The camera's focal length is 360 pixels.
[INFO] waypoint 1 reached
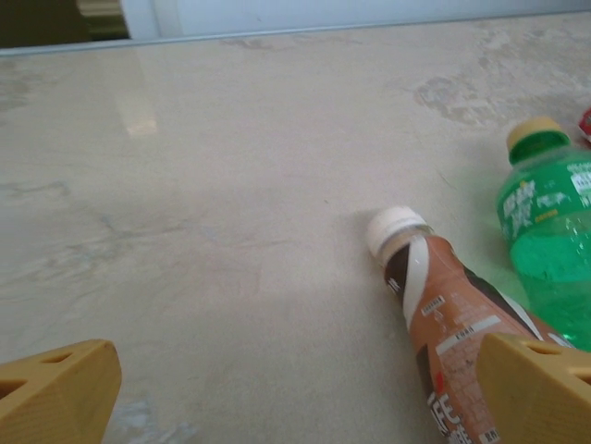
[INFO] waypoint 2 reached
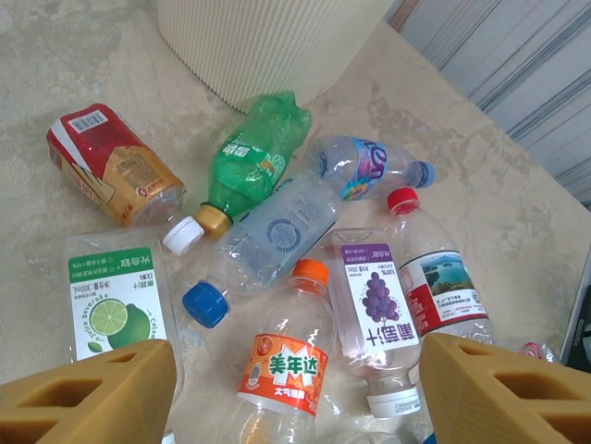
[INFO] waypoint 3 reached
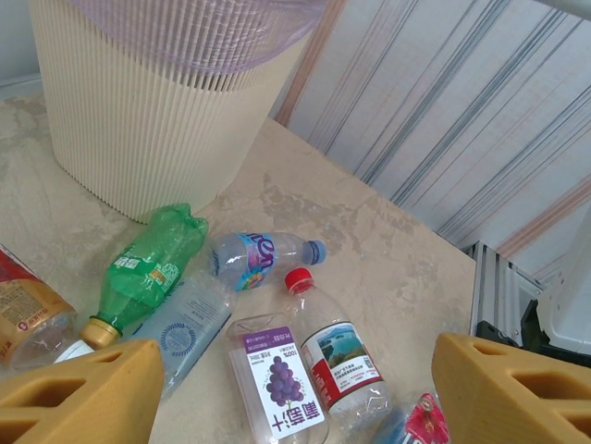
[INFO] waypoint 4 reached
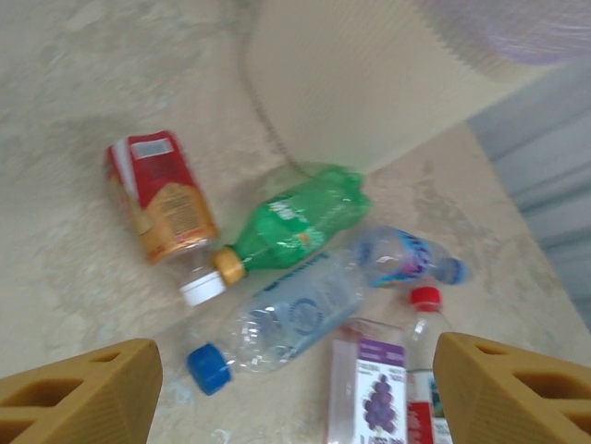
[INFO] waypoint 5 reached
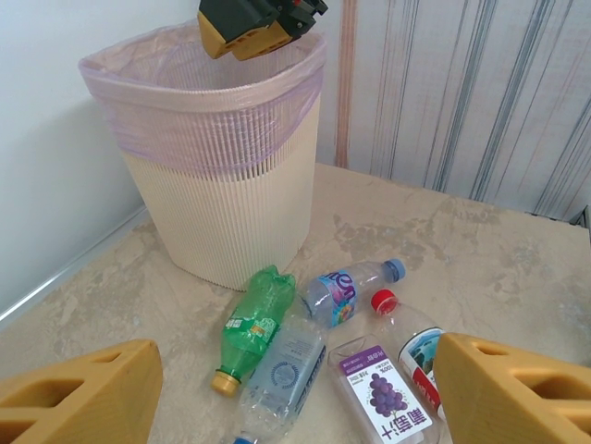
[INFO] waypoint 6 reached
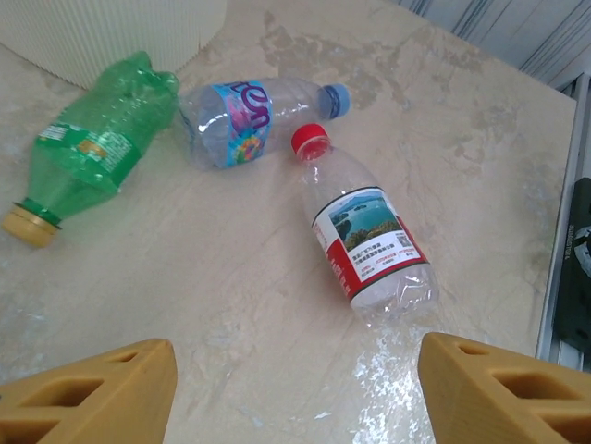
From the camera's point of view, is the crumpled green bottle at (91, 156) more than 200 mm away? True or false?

true

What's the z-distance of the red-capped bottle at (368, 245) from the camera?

240 mm

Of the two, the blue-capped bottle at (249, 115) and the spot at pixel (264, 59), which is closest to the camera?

the blue-capped bottle at (249, 115)

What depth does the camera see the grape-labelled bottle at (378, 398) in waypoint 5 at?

363 mm

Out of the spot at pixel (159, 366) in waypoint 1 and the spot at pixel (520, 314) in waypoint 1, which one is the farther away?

the spot at pixel (159, 366) in waypoint 1

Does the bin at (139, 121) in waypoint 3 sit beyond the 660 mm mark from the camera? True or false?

false

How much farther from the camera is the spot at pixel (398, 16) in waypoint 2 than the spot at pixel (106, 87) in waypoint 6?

402 mm

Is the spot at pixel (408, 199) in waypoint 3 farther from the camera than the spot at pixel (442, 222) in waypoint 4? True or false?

true

